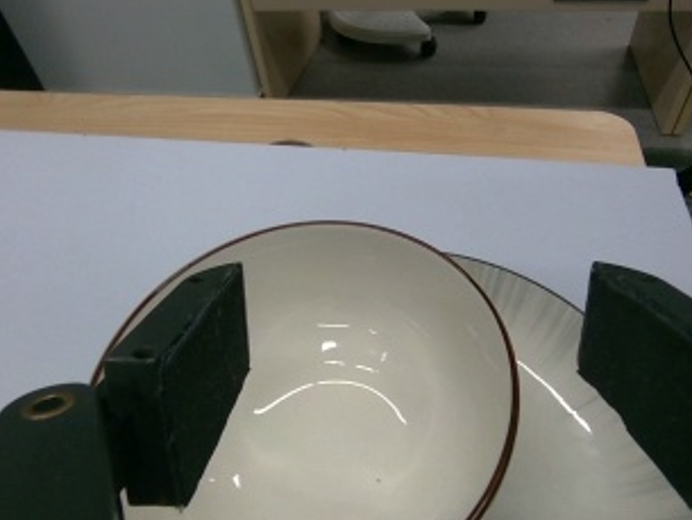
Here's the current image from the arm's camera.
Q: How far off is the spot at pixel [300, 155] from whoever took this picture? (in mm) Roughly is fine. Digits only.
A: 327
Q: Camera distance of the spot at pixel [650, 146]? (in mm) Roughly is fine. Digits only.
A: 1216
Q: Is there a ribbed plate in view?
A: yep
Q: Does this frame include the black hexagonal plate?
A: nope
